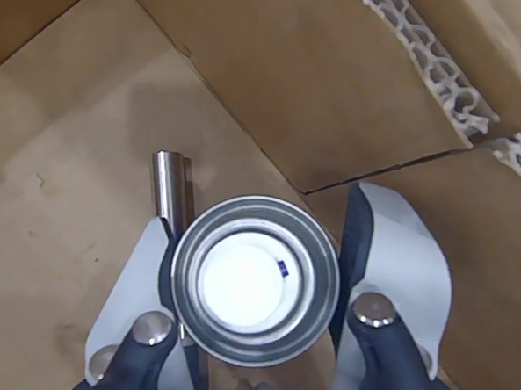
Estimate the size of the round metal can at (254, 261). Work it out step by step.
True span ≈ 3.9 cm
Edges: (254, 196), (254, 365)
Span in the image = 365 - 196 = 169 px
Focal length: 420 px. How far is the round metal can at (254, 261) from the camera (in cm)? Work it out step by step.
Depth = focal length × true span / span in the image = 420 × 3.9 / 169 = 9.7 cm
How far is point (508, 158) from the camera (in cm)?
6.9
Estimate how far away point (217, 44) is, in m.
0.153
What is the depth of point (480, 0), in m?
0.060
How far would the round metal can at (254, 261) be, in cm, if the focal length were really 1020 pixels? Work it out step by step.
Depth = focal length × true span / span in the image = 1020 × 3.9 / 169 = 23.5 cm
